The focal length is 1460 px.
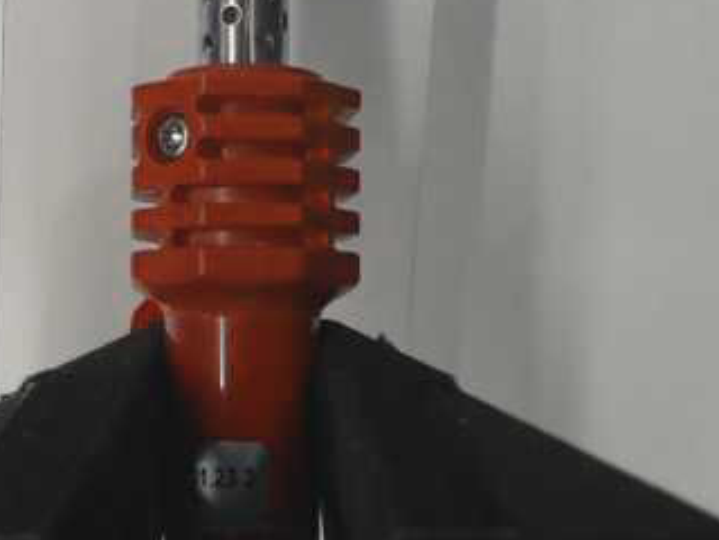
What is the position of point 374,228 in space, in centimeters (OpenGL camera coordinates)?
(0.2, 0.6, -20.2)

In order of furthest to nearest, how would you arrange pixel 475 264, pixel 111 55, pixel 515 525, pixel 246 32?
pixel 475 264, pixel 111 55, pixel 246 32, pixel 515 525

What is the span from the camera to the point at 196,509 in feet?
0.475

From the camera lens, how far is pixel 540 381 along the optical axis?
219mm

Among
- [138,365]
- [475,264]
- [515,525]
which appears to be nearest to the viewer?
[515,525]

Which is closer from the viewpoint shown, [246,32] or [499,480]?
[499,480]

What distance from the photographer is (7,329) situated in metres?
0.188

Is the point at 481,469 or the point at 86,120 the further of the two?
the point at 86,120

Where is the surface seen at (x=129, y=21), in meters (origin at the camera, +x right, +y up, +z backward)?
(-0.030, 0.032, -0.187)

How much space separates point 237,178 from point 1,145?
5.8 cm

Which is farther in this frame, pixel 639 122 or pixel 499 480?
pixel 639 122

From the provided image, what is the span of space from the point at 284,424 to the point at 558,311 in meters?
0.080

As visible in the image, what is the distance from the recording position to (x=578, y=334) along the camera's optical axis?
219 mm

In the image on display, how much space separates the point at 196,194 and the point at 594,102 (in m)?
0.085

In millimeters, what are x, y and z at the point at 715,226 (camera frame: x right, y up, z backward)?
(52, 6, -221)

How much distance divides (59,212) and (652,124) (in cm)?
8.7

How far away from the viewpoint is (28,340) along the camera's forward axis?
18.9 centimetres

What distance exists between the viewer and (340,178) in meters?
0.153

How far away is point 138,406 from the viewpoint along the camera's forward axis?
0.122 meters

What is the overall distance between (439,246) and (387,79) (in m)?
0.026

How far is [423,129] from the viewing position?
0.205m

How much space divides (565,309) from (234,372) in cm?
8.4

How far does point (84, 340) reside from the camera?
191mm
